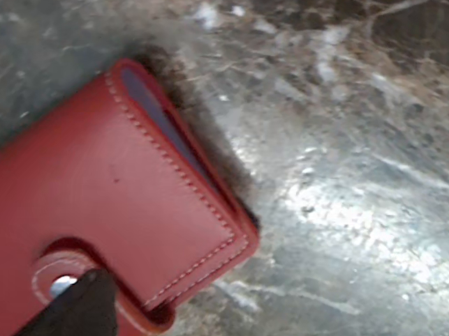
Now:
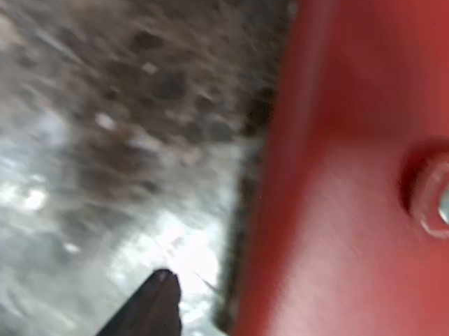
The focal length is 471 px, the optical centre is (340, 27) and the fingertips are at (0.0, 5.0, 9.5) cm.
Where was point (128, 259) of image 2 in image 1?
[259, 110]
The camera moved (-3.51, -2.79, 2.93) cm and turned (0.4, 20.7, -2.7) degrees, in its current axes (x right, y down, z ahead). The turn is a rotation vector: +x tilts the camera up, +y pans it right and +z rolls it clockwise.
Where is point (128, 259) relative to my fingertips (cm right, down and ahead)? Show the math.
Same point in image 1: (259, 110)
Lens distortion: small
Without the rotation = (259, 110) rotated by (-0.4, -20.7, 2.7) degrees = (58, 117)
Shift in y = 117 − 259 = -142 px
Pixels from centre = 117 − 27 = 90 px
Depth = (focal length × move down − pixels from centre × move ahead) / shift = (471 × (-2.79) − 90 × 2.93) / (-142) = (-1314.09 − 263.7) / (-142) = -1577.79 / (-142) = 11.1 cm
Right of the camera ≈ -5.0 cm
Down from the camera ≈ 5.1 cm
Offset = (right, down, depth) − fingertips = (-5.0, 5.1, 11.1) − (0.0, 5.0, 9.5) = (-5.0, 0.1, 1.6) cm
Between the fingers? no
